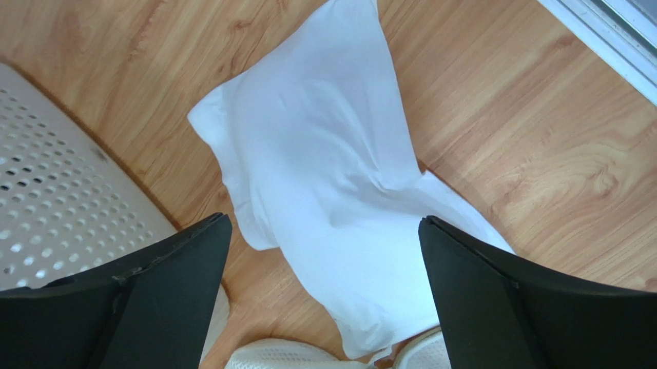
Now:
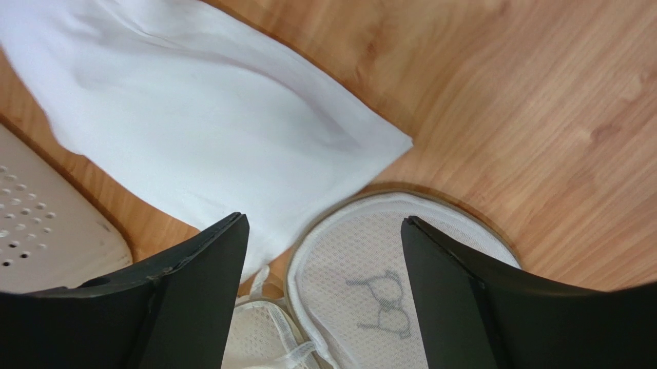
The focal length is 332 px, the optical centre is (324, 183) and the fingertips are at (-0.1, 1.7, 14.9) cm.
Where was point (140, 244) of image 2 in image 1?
[237, 300]
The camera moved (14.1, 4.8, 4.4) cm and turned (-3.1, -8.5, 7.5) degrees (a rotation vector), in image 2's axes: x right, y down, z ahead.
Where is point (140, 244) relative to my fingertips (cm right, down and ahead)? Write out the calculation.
Same point in image 1: (237, 300)
Lens distortion: small
Corrected for the turn = (237, 300) rotated by (3.1, 8.5, -7.5) degrees = (303, 284)
Parallax in x = 303 - 140 = 163 px
Pixels from centre = 303 - 324 = -21 px
Depth = (focal length * move right - pixels from centre * move ahead) / parallax = (332 * 14.1 - (-21) * 4.4) / 163 = (4681.2 - (-92.4)) / 163 = 4773.6 / 163 = 29.3 cm
Right of the camera ≈ -16.4 cm
Down from the camera ≈ 5.5 cm
From the fingertips = (right, down, depth) - fingertips = (-16.4, 5.5, 29.3) - (-0.1, 1.7, 14.9) = (-16.3, 3.8, 14.4) cm
If I closed now, would that point be between the fingertips? no
